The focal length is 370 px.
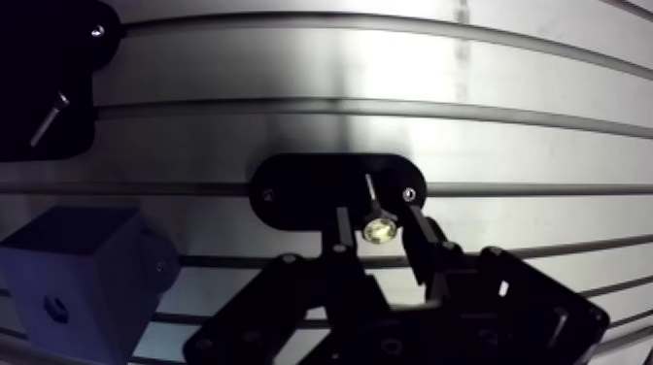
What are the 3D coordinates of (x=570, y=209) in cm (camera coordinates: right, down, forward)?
(19.6, 1.7, 23.4)

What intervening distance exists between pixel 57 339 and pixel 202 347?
0.159 meters

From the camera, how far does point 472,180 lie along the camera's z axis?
0.224 meters

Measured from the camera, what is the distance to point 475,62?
202 mm

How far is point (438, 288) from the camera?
0.120 metres

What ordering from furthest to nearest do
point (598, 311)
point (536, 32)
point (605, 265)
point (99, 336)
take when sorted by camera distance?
point (605, 265) > point (536, 32) > point (99, 336) > point (598, 311)

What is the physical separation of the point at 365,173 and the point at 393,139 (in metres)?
0.027

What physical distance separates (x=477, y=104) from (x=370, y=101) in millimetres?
67

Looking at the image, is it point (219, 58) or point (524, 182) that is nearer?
point (219, 58)

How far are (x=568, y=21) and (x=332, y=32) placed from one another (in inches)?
6.57

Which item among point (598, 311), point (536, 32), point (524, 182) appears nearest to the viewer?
point (598, 311)

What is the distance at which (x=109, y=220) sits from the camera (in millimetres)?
201

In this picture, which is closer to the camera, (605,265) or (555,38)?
(555,38)

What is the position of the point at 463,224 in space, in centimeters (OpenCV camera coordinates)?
(10.0, 2.5, 23.3)

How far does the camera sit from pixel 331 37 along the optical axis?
0.197 meters

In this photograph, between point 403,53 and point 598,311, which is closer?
point 598,311

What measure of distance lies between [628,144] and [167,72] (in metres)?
0.342

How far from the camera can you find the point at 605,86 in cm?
20.6

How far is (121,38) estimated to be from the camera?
19.3 centimetres

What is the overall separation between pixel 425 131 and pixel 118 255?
192mm

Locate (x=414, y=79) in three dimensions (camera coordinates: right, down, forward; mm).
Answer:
(59, -62, 205)

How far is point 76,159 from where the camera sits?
0.697ft

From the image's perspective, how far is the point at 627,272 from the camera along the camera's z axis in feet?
0.844
